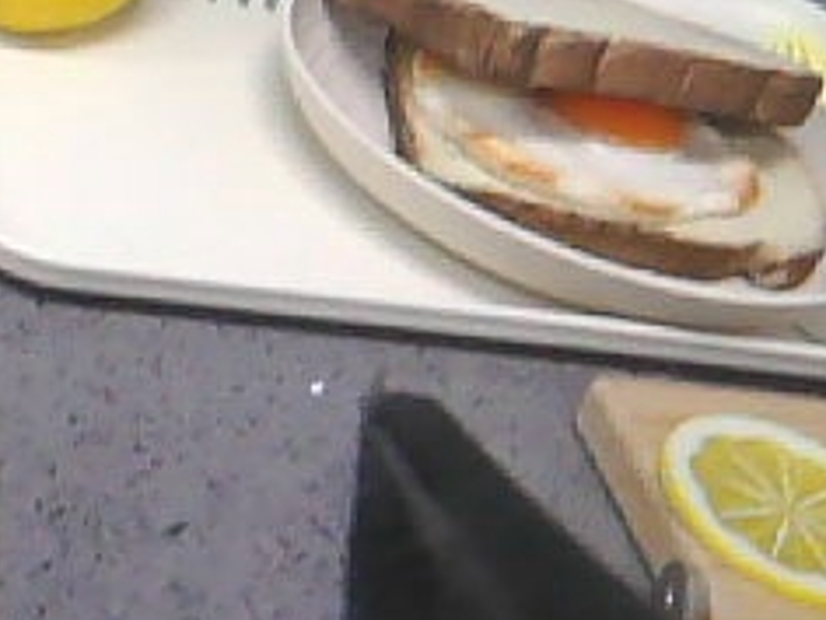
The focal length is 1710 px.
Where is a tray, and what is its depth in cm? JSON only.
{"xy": [134, 155], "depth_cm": 49.2}
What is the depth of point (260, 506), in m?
0.380
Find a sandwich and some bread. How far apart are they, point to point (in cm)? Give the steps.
Sandwich: at (575, 110), depth ≈ 51.7 cm
Bread: at (505, 29), depth ≈ 47.8 cm
Difference across the image ≈ 3.6 cm
Depth difference = 51.7 - 47.8 = 3.9 cm
Total distance = √(difference across the image² + depth difference²) = √(3.6² + 3.9²) = 5.3 cm
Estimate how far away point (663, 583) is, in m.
0.382
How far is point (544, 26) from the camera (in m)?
0.482
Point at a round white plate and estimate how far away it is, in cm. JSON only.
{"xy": [313, 29], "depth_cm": 55.5}
